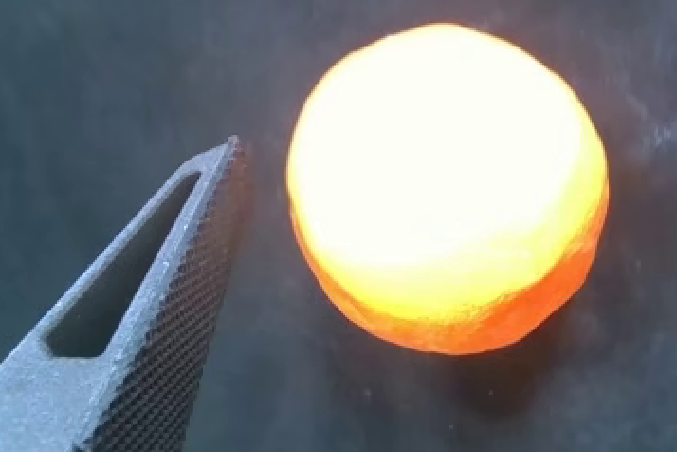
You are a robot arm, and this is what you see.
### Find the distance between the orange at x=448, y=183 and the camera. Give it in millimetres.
113 mm.

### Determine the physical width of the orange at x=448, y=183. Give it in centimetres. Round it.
6 cm.

